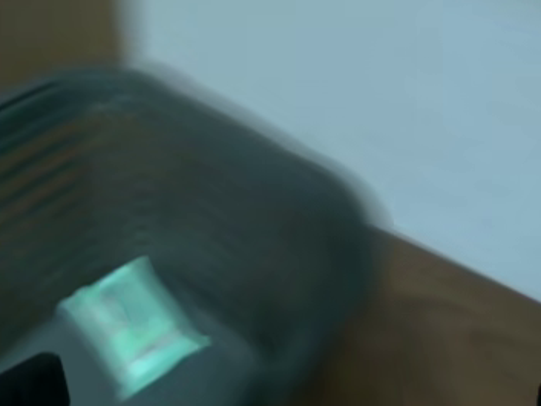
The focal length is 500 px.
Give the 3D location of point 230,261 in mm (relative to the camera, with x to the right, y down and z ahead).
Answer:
(-36, 55, 471)

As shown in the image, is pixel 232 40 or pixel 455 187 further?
pixel 232 40

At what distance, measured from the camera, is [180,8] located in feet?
2.256

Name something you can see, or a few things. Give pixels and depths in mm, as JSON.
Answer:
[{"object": "basket", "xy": [235, 236], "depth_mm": 449}, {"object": "pale labelled packet", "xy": [126, 330], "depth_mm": 507}]

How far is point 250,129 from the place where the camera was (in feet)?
1.252

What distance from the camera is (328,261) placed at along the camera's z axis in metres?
0.382

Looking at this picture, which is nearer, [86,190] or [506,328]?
[86,190]

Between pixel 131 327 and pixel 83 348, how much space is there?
50mm

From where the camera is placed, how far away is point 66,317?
520 millimetres

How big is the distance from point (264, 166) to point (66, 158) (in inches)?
6.90

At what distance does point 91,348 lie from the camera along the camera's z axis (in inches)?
19.88

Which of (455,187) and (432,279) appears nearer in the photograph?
(455,187)

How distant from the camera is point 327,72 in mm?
614

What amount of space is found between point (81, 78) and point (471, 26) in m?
0.367

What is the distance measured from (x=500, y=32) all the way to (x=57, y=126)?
41.1 cm

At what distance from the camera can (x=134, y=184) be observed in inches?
19.41

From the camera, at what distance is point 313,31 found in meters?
0.591

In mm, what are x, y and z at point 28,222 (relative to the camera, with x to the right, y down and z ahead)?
(-203, 17, 430)
